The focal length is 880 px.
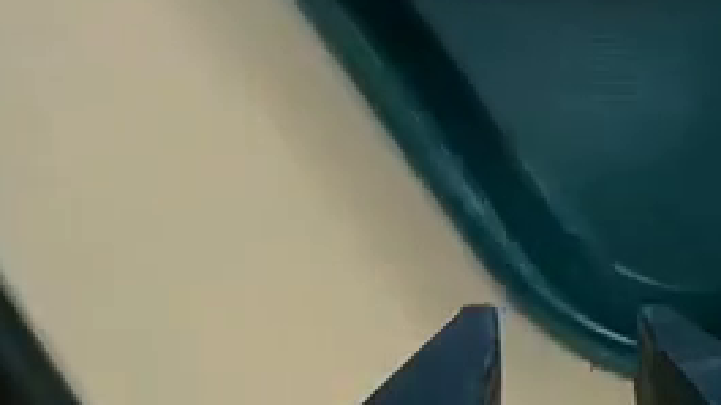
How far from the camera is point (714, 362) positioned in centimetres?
8.5

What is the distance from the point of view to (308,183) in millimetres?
267

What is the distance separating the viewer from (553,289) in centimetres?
23.5

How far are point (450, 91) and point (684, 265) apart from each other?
0.080 meters

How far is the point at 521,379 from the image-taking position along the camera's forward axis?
248mm

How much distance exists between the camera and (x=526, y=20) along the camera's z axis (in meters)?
0.237

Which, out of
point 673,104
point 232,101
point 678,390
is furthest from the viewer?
point 232,101

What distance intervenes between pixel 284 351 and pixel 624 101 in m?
0.126

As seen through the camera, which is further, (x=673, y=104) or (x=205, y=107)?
(x=205, y=107)

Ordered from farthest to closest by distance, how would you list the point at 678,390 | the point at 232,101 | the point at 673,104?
the point at 232,101 → the point at 673,104 → the point at 678,390

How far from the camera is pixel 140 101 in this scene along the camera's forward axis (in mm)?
287

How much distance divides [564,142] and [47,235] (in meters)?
0.171

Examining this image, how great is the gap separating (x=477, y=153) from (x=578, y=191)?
0.030 m

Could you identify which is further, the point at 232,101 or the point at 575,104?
the point at 232,101

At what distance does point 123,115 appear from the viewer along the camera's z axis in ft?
0.951

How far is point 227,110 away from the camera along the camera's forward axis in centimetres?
27.6

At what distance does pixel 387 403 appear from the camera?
7.9 centimetres

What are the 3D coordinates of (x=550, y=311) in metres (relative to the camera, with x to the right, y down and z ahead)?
(0.052, 0.029, 0.233)

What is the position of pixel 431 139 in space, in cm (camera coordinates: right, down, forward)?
(2.0, -1.7, 24.4)

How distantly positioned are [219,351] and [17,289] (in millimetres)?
75

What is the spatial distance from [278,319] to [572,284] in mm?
91

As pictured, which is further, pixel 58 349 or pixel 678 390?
pixel 58 349

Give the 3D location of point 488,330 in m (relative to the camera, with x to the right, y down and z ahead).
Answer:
(0.014, 0.014, 0.097)
